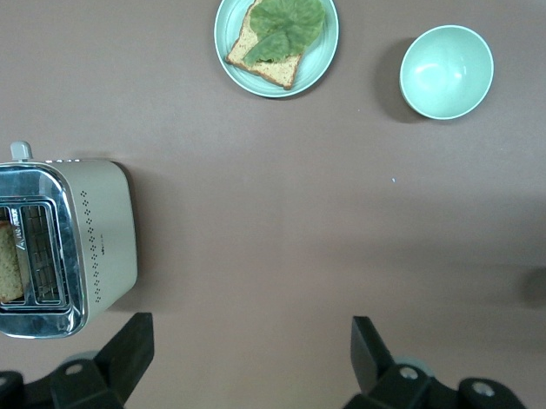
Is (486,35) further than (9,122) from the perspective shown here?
No

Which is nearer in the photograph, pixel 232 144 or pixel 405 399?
pixel 405 399

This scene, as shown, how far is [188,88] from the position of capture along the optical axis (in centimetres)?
58.0

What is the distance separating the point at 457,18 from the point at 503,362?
610 millimetres

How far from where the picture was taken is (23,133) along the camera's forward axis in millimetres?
611

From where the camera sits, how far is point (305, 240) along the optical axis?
60.6 centimetres

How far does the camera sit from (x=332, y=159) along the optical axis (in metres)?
0.581

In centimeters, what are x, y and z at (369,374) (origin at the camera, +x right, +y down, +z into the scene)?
(3.5, 6.1, 12.0)

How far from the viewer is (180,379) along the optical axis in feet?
2.186

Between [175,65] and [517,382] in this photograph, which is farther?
[517,382]

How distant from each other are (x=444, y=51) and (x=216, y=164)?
0.414 metres

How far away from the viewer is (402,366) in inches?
4.30

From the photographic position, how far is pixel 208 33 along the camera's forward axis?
0.564m

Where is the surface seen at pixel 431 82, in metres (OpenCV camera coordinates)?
(0.257, -0.197, 0.542)

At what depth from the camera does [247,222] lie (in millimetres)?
609

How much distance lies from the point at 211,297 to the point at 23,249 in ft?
1.011

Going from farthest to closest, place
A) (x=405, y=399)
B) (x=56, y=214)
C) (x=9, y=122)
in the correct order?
(x=9, y=122)
(x=56, y=214)
(x=405, y=399)

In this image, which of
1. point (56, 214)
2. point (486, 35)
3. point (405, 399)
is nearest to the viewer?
point (405, 399)

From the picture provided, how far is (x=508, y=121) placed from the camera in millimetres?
552

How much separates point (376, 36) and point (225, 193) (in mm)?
363

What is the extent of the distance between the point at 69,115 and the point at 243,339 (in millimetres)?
521

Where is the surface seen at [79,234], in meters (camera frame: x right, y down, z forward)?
(-0.267, 0.042, 0.463)

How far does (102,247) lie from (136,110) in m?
0.246
